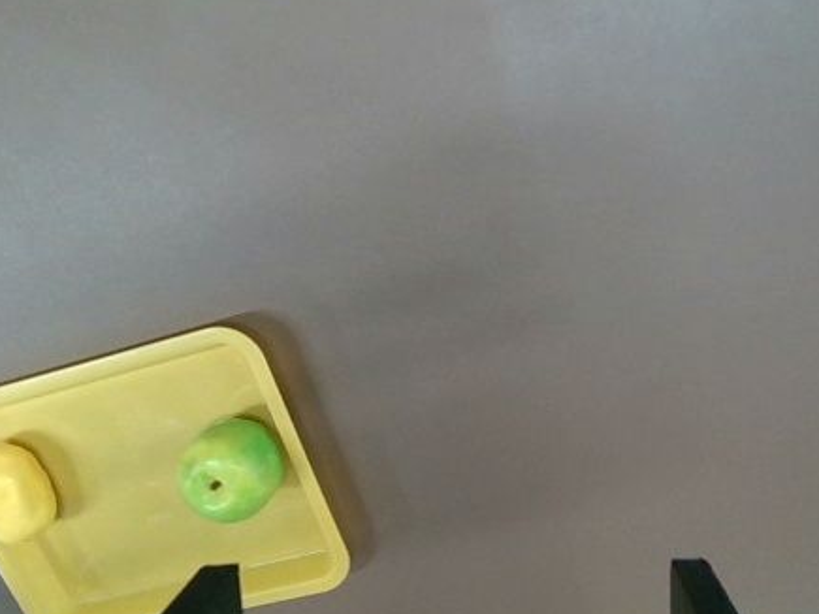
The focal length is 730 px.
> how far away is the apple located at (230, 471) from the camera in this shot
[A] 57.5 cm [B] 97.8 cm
A
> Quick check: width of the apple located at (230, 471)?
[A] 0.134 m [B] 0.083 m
B
